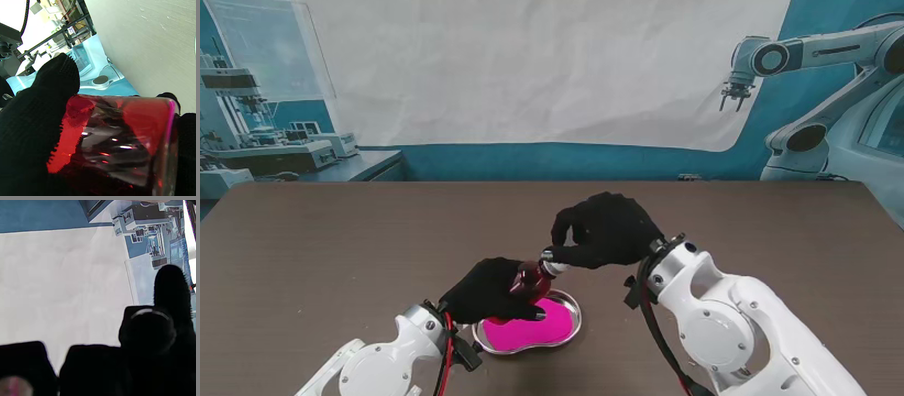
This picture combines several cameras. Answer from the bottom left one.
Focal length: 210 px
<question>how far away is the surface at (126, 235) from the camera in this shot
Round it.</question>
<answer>85 cm</answer>
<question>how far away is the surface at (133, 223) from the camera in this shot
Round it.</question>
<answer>88 cm</answer>
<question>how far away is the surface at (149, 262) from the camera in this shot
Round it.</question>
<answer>94 cm</answer>
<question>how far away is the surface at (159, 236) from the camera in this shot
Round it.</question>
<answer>101 cm</answer>
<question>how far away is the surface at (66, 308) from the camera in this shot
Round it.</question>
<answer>64 cm</answer>
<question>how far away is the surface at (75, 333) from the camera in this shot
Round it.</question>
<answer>66 cm</answer>
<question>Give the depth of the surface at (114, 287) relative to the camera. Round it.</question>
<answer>78 cm</answer>
